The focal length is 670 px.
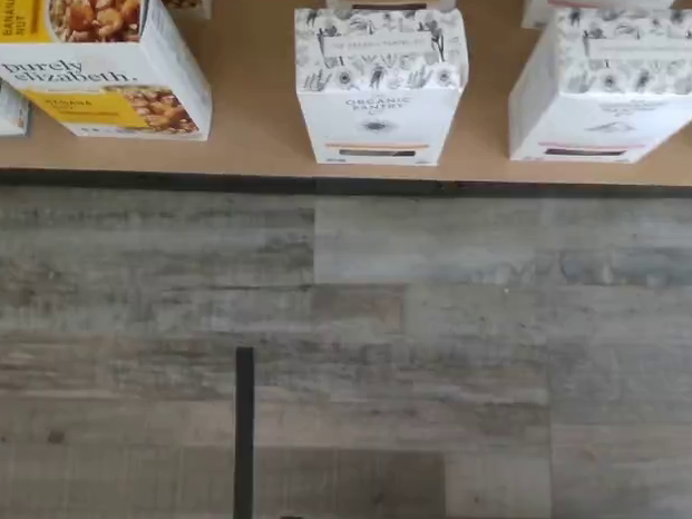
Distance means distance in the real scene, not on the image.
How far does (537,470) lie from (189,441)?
35.8 centimetres

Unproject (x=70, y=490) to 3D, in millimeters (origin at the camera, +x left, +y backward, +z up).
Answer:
(283, -698, -238)

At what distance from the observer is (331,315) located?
71.5 cm

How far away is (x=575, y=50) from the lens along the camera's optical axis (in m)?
0.484

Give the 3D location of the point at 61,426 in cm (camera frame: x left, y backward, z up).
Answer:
(29.7, -70.9, -17.4)

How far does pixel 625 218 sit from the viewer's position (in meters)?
0.719

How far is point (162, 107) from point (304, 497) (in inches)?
15.89

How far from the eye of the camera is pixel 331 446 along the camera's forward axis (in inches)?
27.30

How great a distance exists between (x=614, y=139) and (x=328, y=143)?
0.247 m

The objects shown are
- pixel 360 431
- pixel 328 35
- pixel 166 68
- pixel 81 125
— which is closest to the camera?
pixel 328 35

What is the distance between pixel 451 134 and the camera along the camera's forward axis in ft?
2.185

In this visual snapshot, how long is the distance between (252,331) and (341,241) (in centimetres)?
13.6

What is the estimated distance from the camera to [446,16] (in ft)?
1.576

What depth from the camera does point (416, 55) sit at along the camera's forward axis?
1.580 ft

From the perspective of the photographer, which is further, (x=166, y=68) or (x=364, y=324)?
(x=364, y=324)

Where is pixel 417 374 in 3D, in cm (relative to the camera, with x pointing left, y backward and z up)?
(-7.5, -70.1, -12.1)

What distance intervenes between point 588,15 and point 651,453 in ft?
1.442

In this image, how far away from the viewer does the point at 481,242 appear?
2.367ft

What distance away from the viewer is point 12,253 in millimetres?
742

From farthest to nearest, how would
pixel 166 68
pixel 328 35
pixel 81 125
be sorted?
pixel 81 125
pixel 166 68
pixel 328 35

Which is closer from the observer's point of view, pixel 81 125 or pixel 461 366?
pixel 81 125

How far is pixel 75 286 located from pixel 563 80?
536mm

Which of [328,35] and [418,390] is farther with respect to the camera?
[418,390]
